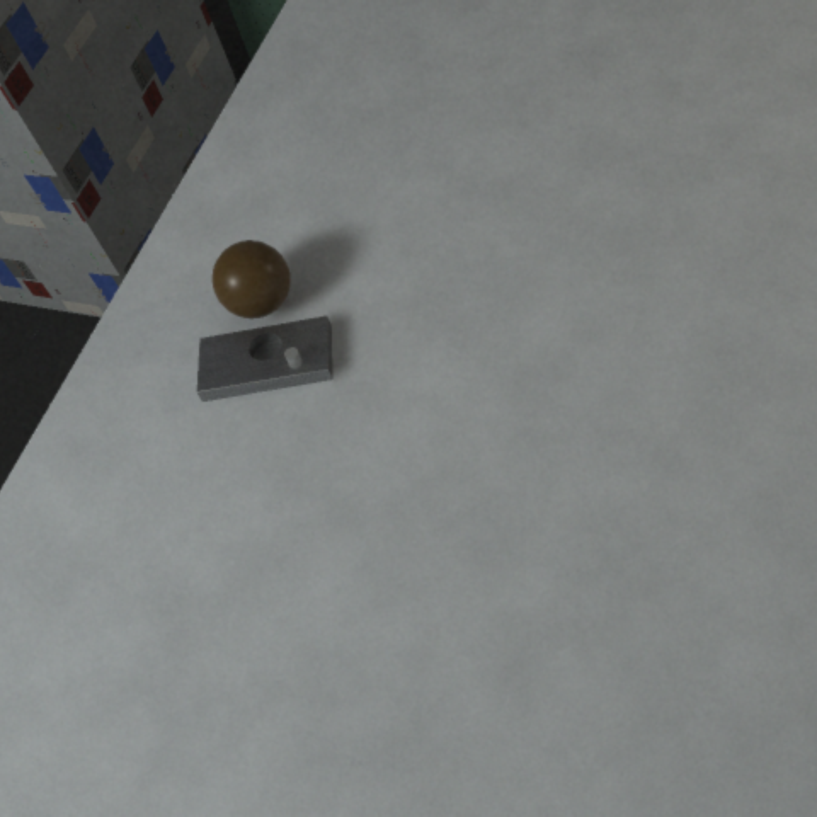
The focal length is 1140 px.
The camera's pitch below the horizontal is 54 degrees.
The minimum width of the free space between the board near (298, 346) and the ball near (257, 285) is 9 millimetres.
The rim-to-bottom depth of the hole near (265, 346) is 13 millimetres.
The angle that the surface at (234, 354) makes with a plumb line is 90 degrees.
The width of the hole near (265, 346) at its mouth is 29 millimetres.
